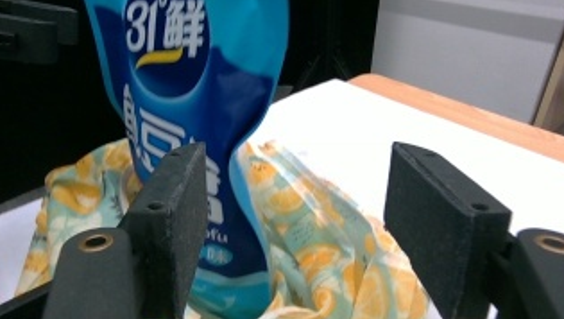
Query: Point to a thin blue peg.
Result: No thin blue peg in view
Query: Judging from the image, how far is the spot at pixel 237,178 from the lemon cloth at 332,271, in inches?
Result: 3.9
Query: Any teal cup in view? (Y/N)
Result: N
